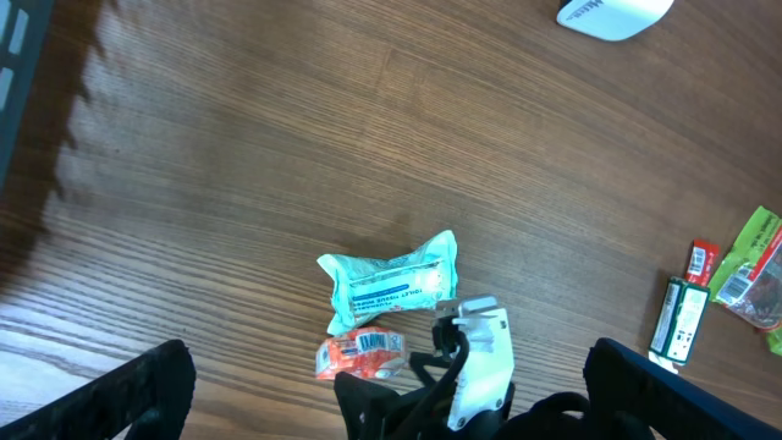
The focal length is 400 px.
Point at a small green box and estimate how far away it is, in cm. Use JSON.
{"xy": [677, 323], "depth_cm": 46.2}
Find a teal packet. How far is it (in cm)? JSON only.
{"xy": [397, 285], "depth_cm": 33.4}
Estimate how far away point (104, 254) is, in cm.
31.5
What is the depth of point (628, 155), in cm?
43.7
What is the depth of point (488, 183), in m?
0.395
